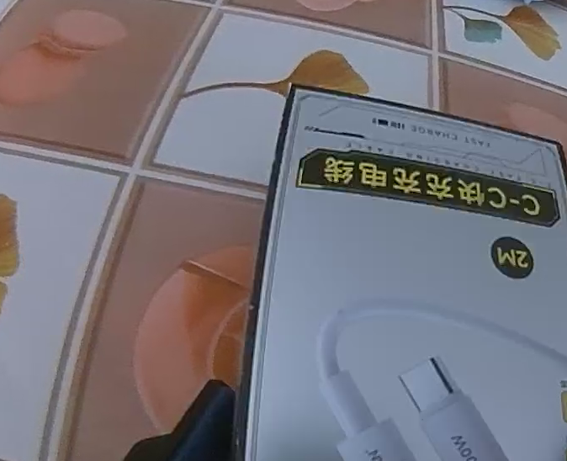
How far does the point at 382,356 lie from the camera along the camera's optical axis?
9.7cm

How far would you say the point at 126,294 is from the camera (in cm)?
13.8

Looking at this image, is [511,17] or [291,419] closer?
[291,419]

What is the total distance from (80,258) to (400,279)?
0.09 meters

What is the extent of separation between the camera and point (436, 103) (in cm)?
19.4

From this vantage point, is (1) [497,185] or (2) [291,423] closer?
(2) [291,423]

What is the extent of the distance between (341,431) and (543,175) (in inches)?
3.35

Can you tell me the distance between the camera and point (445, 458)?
0.282 feet

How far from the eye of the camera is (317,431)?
8.9 cm

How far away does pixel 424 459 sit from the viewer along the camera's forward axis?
0.282ft

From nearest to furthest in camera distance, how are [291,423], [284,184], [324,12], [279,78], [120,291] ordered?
1. [291,423]
2. [284,184]
3. [120,291]
4. [279,78]
5. [324,12]

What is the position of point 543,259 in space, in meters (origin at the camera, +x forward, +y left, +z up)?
(0.110, -0.060, -0.007)

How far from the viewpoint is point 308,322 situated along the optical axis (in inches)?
3.94

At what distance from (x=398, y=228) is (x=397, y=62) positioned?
0.12m

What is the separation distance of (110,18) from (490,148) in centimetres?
16.5

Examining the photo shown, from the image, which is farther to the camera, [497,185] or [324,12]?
[324,12]

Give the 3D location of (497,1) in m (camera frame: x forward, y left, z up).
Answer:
(0.250, -0.112, 0.130)

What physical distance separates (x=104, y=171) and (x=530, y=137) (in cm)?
12.9

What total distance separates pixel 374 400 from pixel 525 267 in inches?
1.87

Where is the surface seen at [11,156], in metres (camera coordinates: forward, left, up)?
(0.157, 0.094, 0.025)

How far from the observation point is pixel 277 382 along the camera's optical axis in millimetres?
94

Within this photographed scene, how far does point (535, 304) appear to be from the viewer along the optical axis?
103mm

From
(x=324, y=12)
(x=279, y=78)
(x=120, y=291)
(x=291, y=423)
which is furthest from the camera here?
(x=324, y=12)
